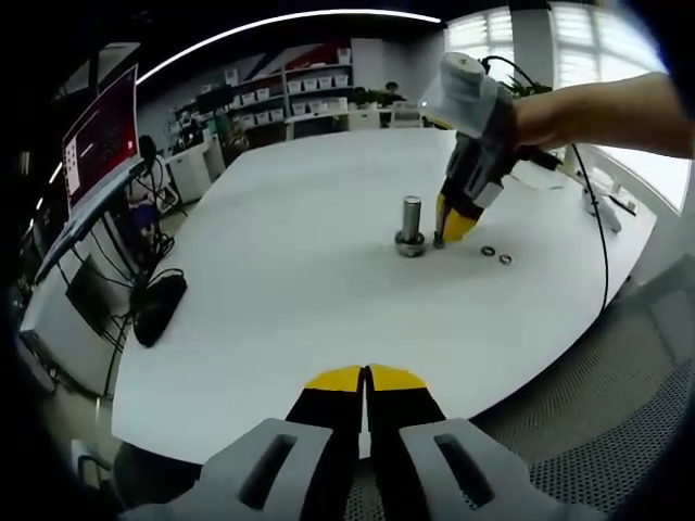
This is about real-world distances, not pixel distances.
So how far is the spot at pixel (350, 314) from the spot at pixel (438, 153)? -> ~62.0 cm
Estimate how far from the lens the spot at pixel (429, 334) is. -> ~19.1 cm
Which of the two, the spot at pixel (267, 321) or the spot at pixel (439, 107), is further from the camera? -> the spot at pixel (267, 321)
